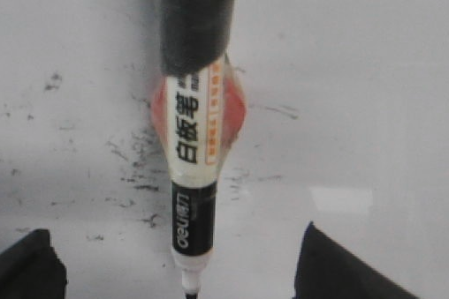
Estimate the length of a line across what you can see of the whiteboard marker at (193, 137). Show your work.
Real size ≈ 2.4 cm
Edges: (159, 137), (236, 137)
Apparent size = 236 - 159 = 77 px
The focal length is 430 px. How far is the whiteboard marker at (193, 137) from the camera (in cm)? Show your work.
Distance = focal length · real size / apparent size = 430 · 2.4 / 77 = 13.4 cm
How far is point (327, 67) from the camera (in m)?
0.136
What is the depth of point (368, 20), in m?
0.129
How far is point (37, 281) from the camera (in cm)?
9.7
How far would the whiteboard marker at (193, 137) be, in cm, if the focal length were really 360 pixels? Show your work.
Distance = focal length · real size / apparent size = 360 · 2.4 / 77 = 11.2 cm
